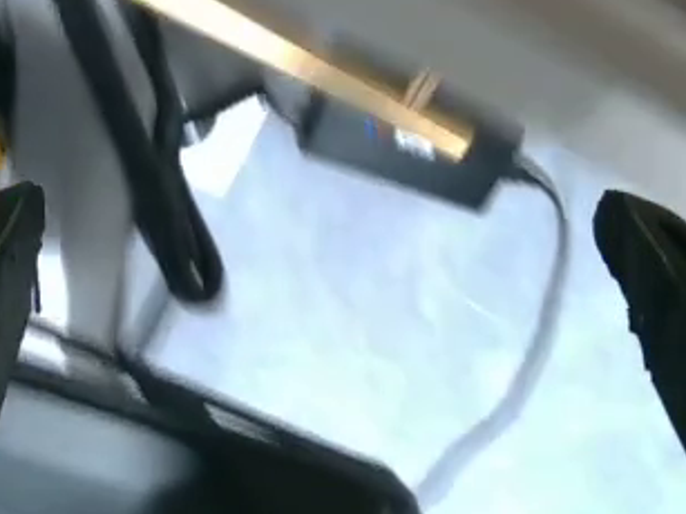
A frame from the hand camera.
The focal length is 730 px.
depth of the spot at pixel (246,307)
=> Roughly 769 millimeters
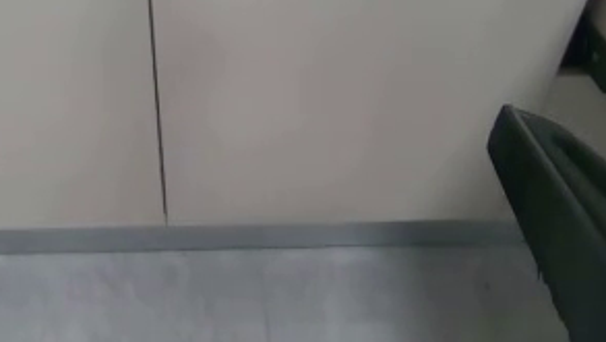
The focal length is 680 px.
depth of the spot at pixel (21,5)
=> Roughly 596 millimeters
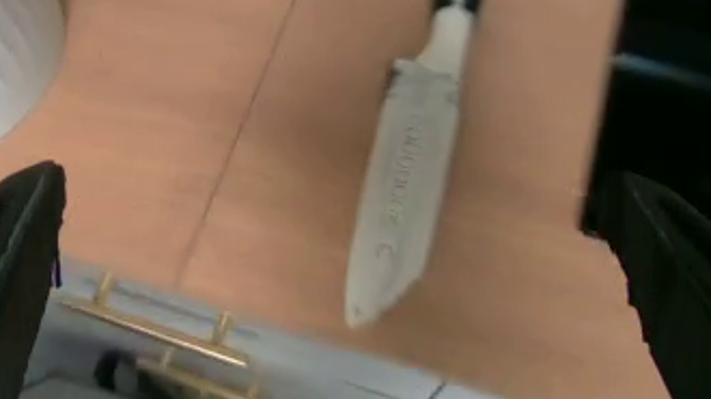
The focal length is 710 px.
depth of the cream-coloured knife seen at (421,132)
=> Roughly 395 millimeters
